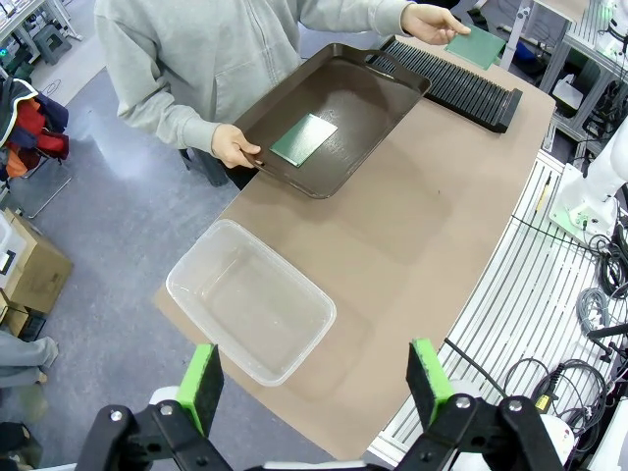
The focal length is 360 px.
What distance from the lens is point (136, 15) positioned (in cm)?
52.6

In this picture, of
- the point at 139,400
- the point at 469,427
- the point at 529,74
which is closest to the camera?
the point at 469,427

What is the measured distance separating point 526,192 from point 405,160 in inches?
16.78

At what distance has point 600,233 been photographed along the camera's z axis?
0.83 metres

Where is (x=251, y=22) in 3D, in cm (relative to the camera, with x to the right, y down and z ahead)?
(-13.5, -47.1, 65.7)

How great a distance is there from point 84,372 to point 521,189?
212.0 cm

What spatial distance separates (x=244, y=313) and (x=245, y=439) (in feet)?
3.18

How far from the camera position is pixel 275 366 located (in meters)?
0.71

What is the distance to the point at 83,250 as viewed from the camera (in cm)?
185.3

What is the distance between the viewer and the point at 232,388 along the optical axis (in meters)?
1.48

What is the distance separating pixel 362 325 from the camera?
28.60 inches

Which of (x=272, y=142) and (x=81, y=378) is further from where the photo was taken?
(x=81, y=378)

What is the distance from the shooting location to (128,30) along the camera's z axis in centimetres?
55.0

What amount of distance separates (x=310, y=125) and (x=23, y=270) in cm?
176.3

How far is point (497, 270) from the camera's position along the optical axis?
86.5 cm

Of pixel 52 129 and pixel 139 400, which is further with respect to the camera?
pixel 52 129

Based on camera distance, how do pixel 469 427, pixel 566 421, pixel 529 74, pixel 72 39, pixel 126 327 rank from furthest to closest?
pixel 72 39 → pixel 529 74 → pixel 126 327 → pixel 566 421 → pixel 469 427

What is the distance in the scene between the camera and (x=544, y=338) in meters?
0.79

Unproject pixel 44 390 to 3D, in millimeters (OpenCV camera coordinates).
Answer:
(-1596, 883, 1528)

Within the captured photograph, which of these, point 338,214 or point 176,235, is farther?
point 176,235

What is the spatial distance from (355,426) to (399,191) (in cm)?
54.1

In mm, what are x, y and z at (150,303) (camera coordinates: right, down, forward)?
(-846, 325, 1685)

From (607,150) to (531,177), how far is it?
0.30m
